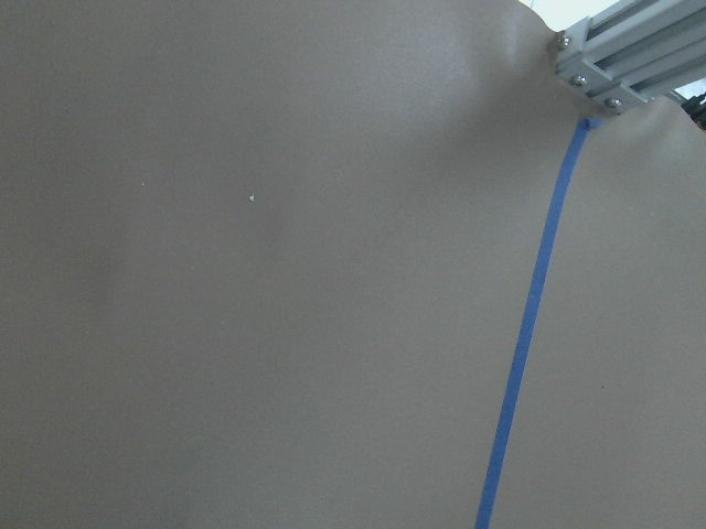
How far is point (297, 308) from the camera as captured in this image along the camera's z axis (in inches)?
10.70

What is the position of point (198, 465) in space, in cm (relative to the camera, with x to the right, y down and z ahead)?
(-7.6, 9.7, 25.0)

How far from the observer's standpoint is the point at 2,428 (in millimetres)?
220

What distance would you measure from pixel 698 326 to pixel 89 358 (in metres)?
0.413

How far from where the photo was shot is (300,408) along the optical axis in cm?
27.0

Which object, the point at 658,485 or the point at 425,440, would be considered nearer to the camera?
the point at 425,440

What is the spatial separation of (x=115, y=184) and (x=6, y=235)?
50 millimetres

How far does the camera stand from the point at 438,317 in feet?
0.997

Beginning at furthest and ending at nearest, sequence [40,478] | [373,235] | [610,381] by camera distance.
[610,381] > [373,235] > [40,478]

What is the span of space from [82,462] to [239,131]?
0.174 m

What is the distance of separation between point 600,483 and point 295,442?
0.219 m

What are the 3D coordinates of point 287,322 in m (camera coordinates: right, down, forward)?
(-0.035, 0.029, 0.270)

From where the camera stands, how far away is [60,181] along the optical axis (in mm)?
233

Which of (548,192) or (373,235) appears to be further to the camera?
(548,192)

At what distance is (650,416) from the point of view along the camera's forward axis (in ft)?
1.197

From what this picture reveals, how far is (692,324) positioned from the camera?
386 millimetres

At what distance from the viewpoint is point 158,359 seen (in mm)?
245

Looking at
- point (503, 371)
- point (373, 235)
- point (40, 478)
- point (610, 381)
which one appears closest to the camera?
point (40, 478)

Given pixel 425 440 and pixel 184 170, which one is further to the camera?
pixel 425 440

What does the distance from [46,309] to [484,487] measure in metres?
0.259

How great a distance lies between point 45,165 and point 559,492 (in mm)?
348

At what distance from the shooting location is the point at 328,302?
0.914ft

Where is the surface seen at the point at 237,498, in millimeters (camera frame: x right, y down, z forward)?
(-58, 116, 256)
